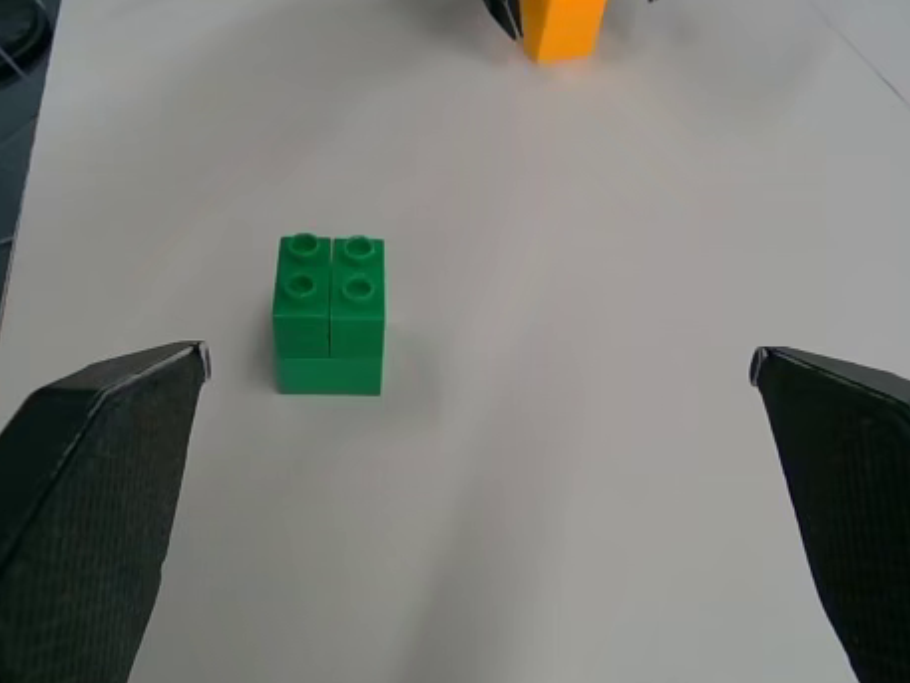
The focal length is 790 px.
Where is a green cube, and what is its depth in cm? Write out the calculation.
Pixel: (357, 295)
Edge pixels: (356, 358), (360, 238)
Apparent size = sqrt((360 - 356)^2 + (358 - 238)^2) = 120 px
Physical size ≈ 3.3 cm
Depth = focal length * physical size / apparent size = 790 * 3.3 / 120 = 21.7 cm
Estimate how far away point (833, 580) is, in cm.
8.2
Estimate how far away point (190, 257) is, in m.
0.264
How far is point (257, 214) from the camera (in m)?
0.278
